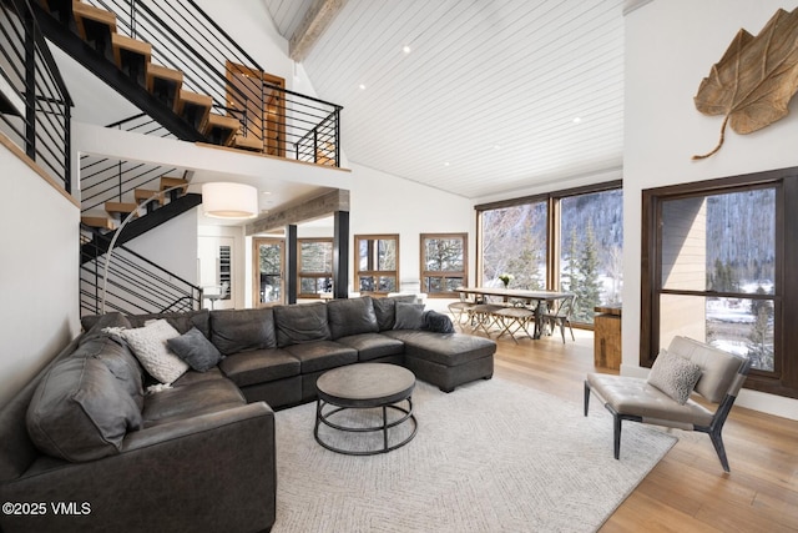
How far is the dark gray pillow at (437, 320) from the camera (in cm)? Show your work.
Edges: (423, 319), (453, 326)
True size ~ 37.9 cm
Apparent size = sqrt((453 - 423)**2 + (326 - 319)**2) = 31 px
Focal length ~ 340 px
Distance = focal length * true size / apparent size = 340 * 37.9 / 31 = 415.7 cm
